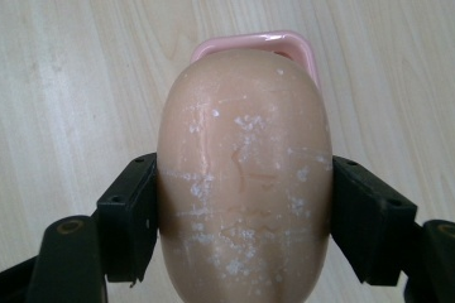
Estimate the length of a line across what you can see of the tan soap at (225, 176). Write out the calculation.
Actual size ≈ 5.1 cm
Edge pixels: (158, 176), (331, 176)
Size in pixels = 331 − 158 = 173 px
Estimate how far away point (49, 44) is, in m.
0.203
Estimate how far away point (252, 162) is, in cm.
7.1
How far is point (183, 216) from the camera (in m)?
0.075
